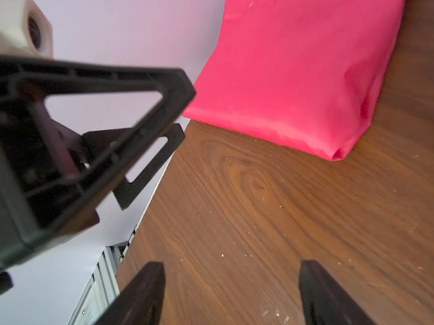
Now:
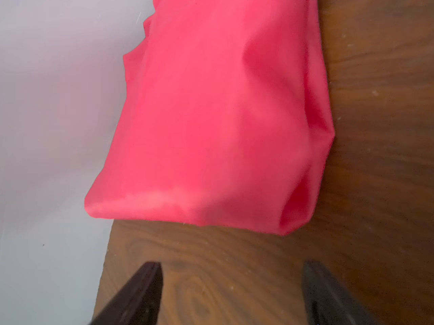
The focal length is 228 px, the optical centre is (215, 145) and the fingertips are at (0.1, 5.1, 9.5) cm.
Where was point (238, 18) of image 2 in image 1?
[345, 47]
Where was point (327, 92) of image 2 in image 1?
[375, 102]
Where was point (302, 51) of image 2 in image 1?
[372, 76]
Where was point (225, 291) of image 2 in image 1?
[277, 181]
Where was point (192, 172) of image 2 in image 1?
[293, 118]
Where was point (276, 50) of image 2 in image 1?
[360, 73]
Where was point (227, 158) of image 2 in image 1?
[316, 119]
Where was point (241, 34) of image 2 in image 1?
[347, 57]
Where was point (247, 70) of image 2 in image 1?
[341, 83]
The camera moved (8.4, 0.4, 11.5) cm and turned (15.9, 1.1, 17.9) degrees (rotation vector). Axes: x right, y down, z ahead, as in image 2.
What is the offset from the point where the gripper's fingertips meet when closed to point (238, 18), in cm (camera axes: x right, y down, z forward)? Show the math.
In image 1: (345, 47)
Lens distortion: small, but non-square pixels can throw off triangulation
Depth by eye ≈ 11.9 cm
Right of the camera ≈ 1.2 cm
Down from the camera ≈ -6.2 cm
From the fingertips = (right, down, depth) − fingertips = (1.2, -6.2, 11.9) − (0.1, 5.1, 9.5) = (1.1, -11.3, 2.4) cm
Between the fingers? no
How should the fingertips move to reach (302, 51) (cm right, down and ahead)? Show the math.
In image 1: (372, 76)
Lens distortion: small
With the camera's turn undone = (372, 76) rotated by (-15.9, -1.1, -17.9) degrees = (338, 101)
Disparity in y = 101 − 51 = 50 px
Pixels from centre = 101 − 145 = -44 px
Depth = (focal length × move down − pixels from centre × move ahead) / disparity = (228 × 0.4 − (-44) × 11.5) / 50 = (91.2 − (-506)) / 50 = 597.2 / 50 = 11.9 cm
Right of the camera ≈ 4.5 cm
Down from the camera ≈ -4.6 cm
From the fingertips = (right, down, depth) − fingertips = (4.5, -4.6, 11.9) − (0.1, 5.1, 9.5) = (4.4, -9.7, 2.4) cm
Between the fingers? no
